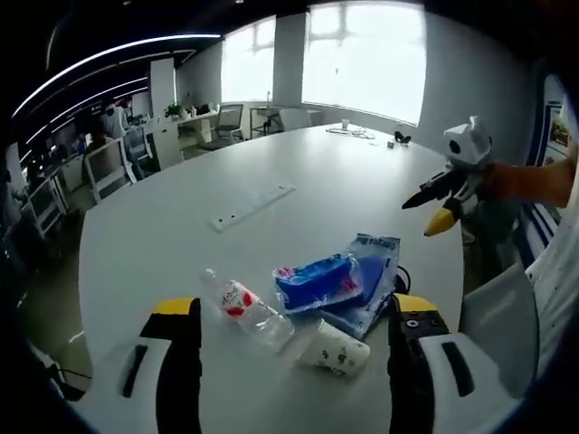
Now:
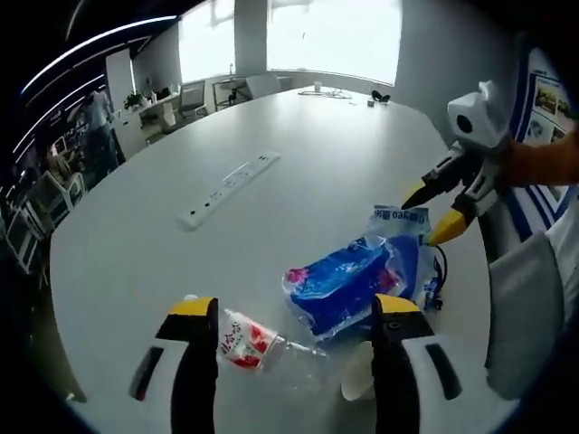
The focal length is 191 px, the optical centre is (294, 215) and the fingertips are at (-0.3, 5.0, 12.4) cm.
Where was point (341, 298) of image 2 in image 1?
[310, 289]
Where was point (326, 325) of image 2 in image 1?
[296, 304]
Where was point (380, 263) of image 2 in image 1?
[344, 270]
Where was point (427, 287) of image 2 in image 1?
[384, 297]
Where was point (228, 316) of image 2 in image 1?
[232, 283]
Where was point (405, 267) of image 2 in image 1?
[363, 276]
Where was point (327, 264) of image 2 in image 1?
[310, 268]
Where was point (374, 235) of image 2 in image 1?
[350, 254]
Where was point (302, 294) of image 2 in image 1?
[284, 279]
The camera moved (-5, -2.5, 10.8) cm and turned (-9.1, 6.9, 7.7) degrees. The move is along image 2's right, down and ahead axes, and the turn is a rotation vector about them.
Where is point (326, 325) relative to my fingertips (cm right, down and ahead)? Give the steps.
In image 1: (296, 304)
Lens distortion: too large to triangulate
Depth: about 17.5 cm
Right of the camera: about 3.3 cm
Down from the camera: about 11.6 cm
Offset = (right, down, depth) - fingertips = (3.3, 11.6, 17.5) - (-0.3, 5.0, 12.4) = (3.6, 6.6, 5.1) cm
Between the fingers? no
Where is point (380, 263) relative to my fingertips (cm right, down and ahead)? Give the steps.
In image 1: (344, 270)
Lens distortion: too large to triangulate
Depth: about 20.4 cm
Right of the camera: about 10.1 cm
Down from the camera: about 5.7 cm
Offset = (right, down, depth) - fingertips = (10.1, 5.7, 20.4) - (-0.3, 5.0, 12.4) = (10.4, 0.7, 8.0) cm
Between the fingers? no
